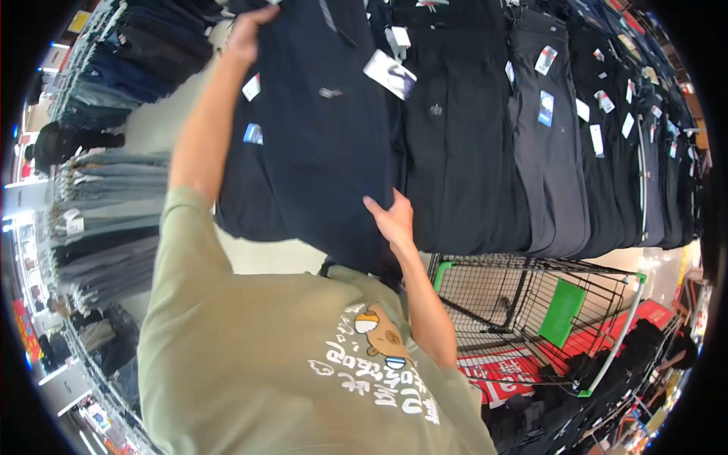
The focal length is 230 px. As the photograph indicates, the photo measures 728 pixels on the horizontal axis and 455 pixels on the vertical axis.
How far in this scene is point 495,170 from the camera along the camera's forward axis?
1.424 ft

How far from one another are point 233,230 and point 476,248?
557 mm

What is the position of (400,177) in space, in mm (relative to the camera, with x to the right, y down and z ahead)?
(79, -104, 485)

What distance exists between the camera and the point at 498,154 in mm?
441

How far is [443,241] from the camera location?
0.454 m

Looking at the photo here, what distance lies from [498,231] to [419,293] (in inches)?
8.63

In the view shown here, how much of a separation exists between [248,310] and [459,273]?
83.5 cm

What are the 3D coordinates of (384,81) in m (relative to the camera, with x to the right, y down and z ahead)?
(0.034, -0.231, 0.318)

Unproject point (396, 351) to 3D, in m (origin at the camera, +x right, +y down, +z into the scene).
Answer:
(0.048, 0.178, 0.297)

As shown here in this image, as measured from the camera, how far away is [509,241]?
17.07 inches

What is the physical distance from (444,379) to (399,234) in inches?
9.89

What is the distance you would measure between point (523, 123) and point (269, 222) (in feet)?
2.198

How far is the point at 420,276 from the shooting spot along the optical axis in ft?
1.255

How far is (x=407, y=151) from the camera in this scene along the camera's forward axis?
0.496 meters

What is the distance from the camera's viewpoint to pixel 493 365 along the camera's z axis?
1.038m

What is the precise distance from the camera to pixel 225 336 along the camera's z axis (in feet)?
0.541

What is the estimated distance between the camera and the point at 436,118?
1.555 ft
